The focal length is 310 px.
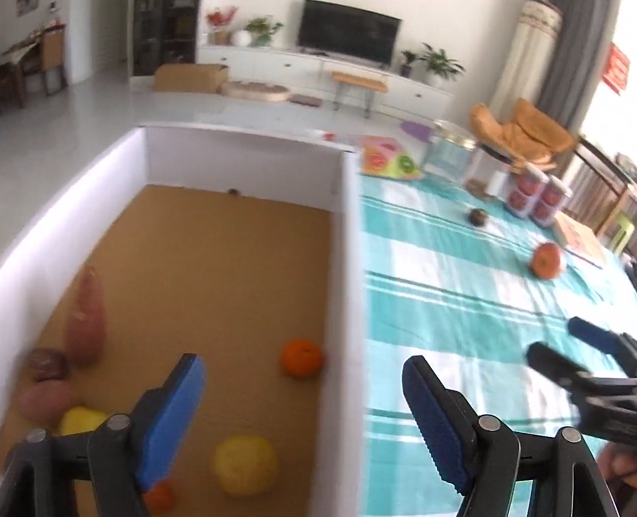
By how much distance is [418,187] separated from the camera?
58.2 cm

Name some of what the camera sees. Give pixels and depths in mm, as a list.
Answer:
- sweet potato (86, 318): 211 mm
- white box (351, 264): 239 mm
- round yellow fruit (246, 466): 170 mm

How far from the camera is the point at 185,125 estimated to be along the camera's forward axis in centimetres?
37.2

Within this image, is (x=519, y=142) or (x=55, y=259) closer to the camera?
(x=55, y=259)

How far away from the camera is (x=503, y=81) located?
7.099 feet

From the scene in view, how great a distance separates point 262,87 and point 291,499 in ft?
9.269

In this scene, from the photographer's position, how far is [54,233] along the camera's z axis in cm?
23.3

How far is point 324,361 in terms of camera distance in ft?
0.860

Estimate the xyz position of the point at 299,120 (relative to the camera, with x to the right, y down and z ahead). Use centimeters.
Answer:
(-12.4, -100.2, 212.3)

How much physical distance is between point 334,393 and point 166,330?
0.175m

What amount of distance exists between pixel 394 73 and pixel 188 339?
292.6 cm

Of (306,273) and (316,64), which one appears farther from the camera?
(316,64)

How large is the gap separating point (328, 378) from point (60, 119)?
3.033 metres

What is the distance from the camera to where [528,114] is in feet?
6.351

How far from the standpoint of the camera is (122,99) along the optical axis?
7.019 ft

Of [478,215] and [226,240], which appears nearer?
[226,240]

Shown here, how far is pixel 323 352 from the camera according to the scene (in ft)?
0.927

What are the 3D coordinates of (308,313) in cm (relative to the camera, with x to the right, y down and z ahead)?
(-1.0, 5.6, 31.7)
